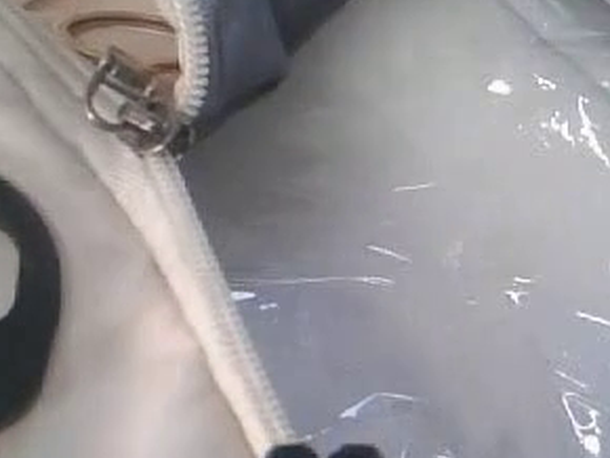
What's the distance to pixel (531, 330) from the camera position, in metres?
~0.277 metres.
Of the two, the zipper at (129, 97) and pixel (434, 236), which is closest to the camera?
The zipper at (129, 97).
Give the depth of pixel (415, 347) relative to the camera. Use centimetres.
~27.1 centimetres.
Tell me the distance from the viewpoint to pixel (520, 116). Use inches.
~12.2 inches.
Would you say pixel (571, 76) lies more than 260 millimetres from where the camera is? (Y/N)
Y.
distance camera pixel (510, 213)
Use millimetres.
~294 millimetres.
